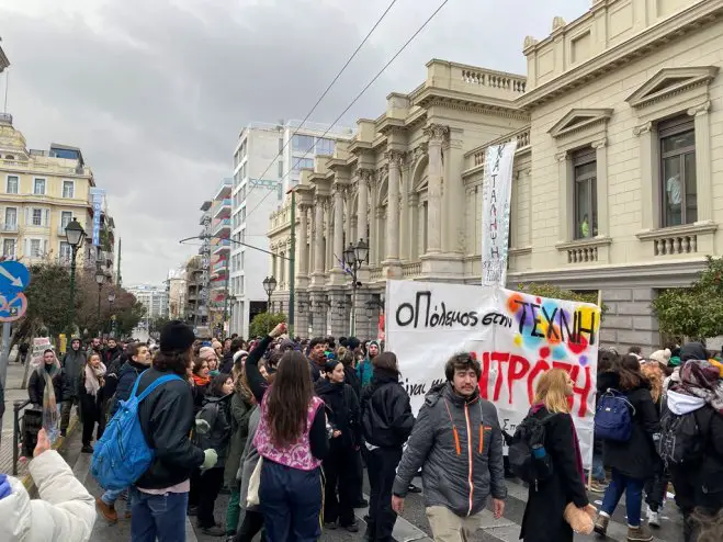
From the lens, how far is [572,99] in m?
17.1

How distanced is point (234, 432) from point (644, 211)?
41.1 ft

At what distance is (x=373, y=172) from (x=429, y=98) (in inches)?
355

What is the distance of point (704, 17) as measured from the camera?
1293 cm

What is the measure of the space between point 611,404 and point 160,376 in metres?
4.39

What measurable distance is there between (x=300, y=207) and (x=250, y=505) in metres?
41.7

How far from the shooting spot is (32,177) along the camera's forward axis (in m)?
66.5

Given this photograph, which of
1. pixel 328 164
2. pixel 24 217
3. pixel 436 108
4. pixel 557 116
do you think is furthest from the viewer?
pixel 24 217

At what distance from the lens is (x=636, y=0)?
14742mm

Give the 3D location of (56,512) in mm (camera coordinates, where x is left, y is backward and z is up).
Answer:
(1081, -2051, -857)

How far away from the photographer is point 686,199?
13.9m

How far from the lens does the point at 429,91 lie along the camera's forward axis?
2461cm

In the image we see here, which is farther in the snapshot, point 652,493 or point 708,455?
point 652,493

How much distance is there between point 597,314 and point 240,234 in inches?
2747

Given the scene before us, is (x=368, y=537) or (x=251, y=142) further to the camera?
(x=251, y=142)

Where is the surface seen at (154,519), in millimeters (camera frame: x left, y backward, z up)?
(1395, -3893, -1672)

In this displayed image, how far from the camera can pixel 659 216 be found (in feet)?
47.5

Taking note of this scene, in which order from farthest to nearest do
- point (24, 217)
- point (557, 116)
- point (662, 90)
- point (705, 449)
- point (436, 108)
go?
point (24, 217) > point (436, 108) > point (557, 116) > point (662, 90) > point (705, 449)

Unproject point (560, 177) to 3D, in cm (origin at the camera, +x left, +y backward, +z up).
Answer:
(-600, -1748, 283)

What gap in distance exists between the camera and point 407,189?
29.4 metres

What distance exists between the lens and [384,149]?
31812mm

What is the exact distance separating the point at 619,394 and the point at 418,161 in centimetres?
2320

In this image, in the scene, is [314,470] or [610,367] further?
[610,367]
